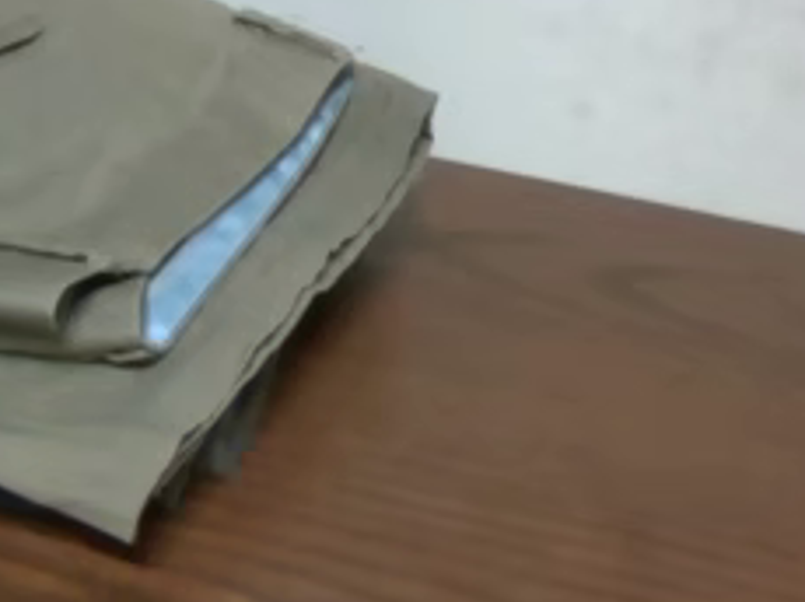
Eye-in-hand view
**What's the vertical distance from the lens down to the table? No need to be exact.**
The camera is at 24 cm.

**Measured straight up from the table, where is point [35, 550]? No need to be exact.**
It's 0 cm up.

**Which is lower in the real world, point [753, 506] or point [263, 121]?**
It's point [753, 506].

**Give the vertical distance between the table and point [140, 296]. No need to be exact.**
It's 6 cm up.

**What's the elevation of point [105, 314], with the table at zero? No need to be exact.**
It's 6 cm up.

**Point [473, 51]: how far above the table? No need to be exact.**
It's 6 cm up.

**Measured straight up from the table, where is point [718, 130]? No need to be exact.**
It's 5 cm up.

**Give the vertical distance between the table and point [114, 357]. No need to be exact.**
Its height is 5 cm.

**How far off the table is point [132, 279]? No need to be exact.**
It's 6 cm up.

